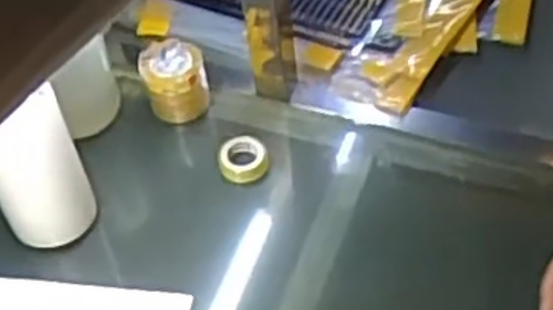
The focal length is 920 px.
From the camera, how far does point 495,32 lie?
86.9 cm

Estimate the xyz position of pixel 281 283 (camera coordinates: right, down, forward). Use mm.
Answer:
(4, 97, 704)

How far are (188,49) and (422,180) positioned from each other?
227 millimetres

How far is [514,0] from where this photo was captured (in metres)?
0.895

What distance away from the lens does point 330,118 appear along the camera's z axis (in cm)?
81.8

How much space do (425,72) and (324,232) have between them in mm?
191

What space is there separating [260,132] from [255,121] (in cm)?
1.3

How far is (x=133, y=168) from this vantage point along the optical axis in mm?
840

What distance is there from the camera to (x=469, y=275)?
700 mm

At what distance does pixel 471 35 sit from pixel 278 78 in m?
0.196

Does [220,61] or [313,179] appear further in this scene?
[220,61]

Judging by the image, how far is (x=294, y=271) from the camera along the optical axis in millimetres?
712

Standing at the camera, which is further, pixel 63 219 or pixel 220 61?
pixel 220 61

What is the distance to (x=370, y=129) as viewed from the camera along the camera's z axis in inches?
31.61

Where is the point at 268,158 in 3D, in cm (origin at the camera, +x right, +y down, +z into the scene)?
(-0.7, 0.3, 77.7)

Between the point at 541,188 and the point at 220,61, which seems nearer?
the point at 541,188

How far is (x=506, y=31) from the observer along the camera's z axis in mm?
867

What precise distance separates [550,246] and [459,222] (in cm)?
7.8

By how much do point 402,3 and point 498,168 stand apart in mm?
209

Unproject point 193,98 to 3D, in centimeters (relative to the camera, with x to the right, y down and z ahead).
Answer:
(-7.0, -4.8, 79.9)

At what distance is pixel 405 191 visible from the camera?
0.760 m
